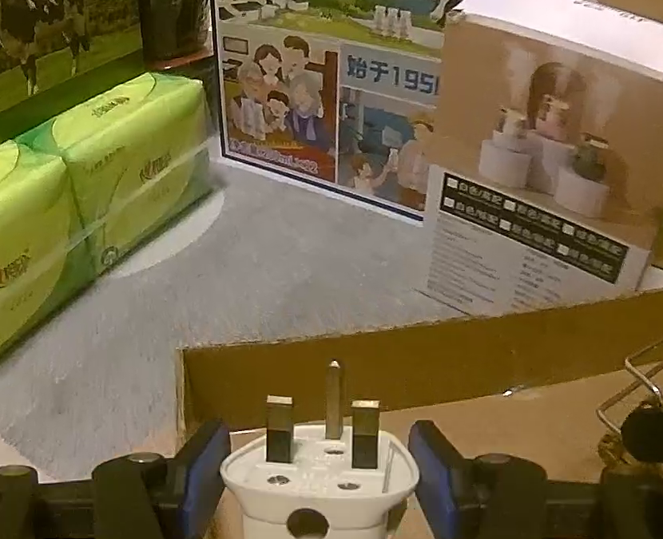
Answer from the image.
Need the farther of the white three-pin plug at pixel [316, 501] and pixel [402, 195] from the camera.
Pixel [402, 195].

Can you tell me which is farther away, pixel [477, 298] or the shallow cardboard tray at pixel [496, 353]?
Pixel [477, 298].

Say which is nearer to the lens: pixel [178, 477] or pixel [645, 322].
Pixel [178, 477].

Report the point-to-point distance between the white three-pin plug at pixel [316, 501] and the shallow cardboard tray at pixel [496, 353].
Approximately 188 mm.

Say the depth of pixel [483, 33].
Approximately 263 mm.

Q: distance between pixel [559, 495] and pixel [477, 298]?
Approximately 265 mm.

